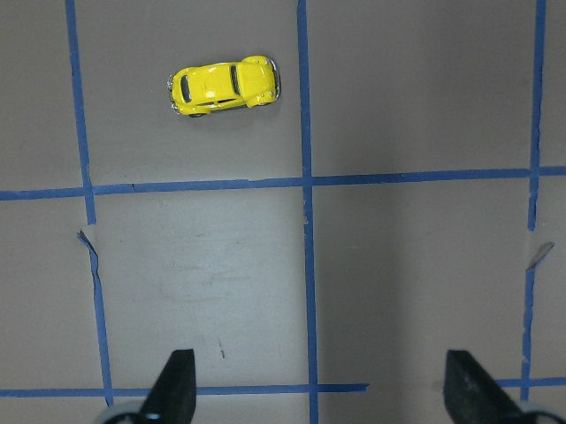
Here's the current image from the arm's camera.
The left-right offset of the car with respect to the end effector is 1.9 inches to the left.
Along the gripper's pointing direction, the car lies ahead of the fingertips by 10.2 inches.
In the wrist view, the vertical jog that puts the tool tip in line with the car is 6.3 inches up.
